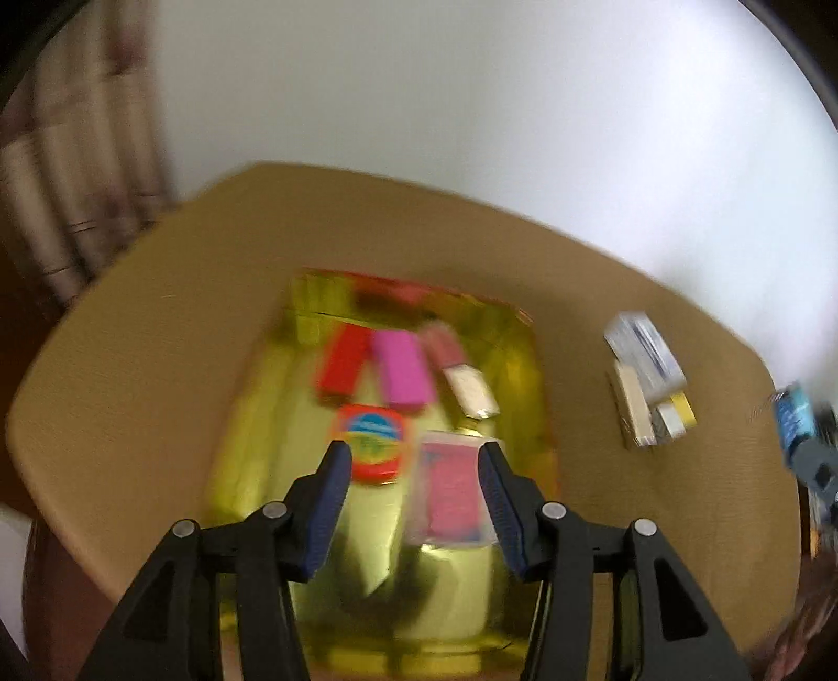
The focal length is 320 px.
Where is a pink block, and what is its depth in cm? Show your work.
Pixel: (404, 374)
Endpoints: (378, 375), (426, 364)
Size in pixels = sqrt((426 - 378)^2 + (375 - 364)^2) = 49 px
Physical size: about 3.6 cm
Depth = focal length * physical size / size in pixels = 320 * 3.6 / 49 = 23.5 cm
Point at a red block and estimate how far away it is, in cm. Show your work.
Pixel: (343, 368)
Endpoints: (332, 407), (357, 325)
Size in pixels = sqrt((357 - 332)^2 + (407 - 325)^2) = 86 px
Physical size: about 6.6 cm
Depth = focal length * physical size / size in pixels = 320 * 6.6 / 86 = 24.6 cm
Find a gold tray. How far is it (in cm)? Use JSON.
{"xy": [252, 418], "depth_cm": 20.3}
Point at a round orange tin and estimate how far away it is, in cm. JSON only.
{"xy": [373, 442], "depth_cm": 18.9}
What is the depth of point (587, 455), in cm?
23.7
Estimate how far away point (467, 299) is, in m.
0.253
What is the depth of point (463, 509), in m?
0.169
